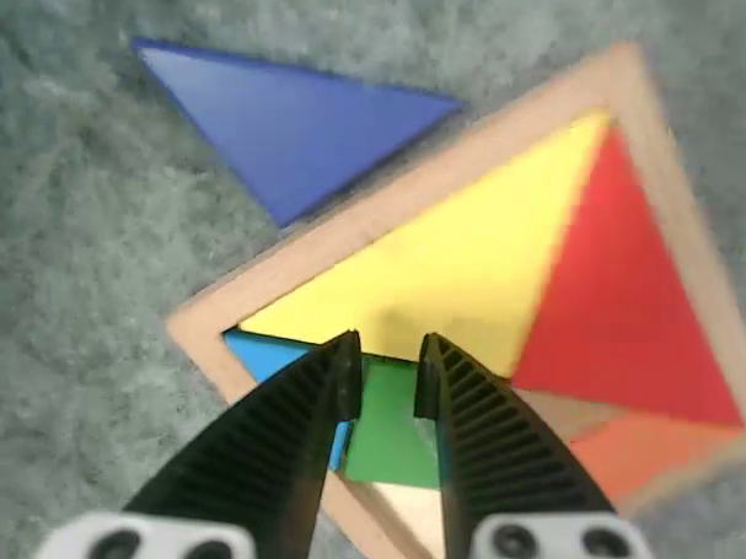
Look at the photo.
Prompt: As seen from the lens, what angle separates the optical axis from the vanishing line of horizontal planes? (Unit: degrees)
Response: 68°.

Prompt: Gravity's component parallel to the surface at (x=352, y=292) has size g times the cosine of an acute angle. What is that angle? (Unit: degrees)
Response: 90°.

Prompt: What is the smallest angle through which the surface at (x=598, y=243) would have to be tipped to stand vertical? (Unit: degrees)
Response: 89°.

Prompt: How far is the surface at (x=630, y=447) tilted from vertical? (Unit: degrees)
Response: 89°.

